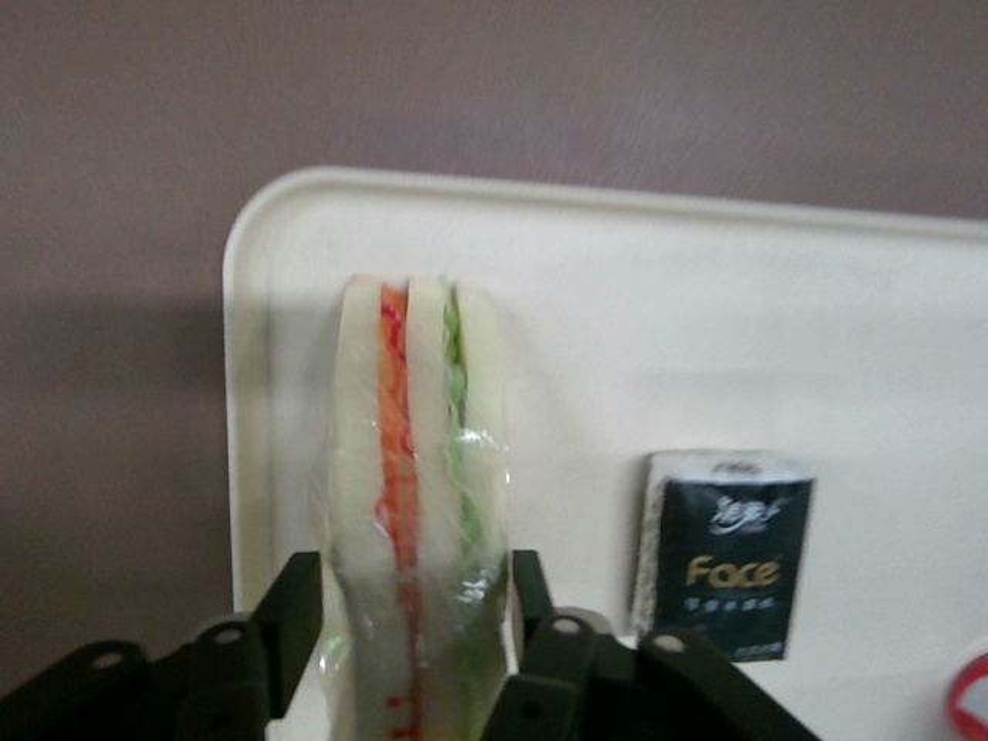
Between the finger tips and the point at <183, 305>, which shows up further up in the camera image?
The point at <183, 305>.
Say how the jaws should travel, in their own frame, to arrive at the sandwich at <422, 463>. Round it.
Left 0.01 m / up 0.03 m / back 0.00 m.
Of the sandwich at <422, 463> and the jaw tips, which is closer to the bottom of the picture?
The jaw tips.
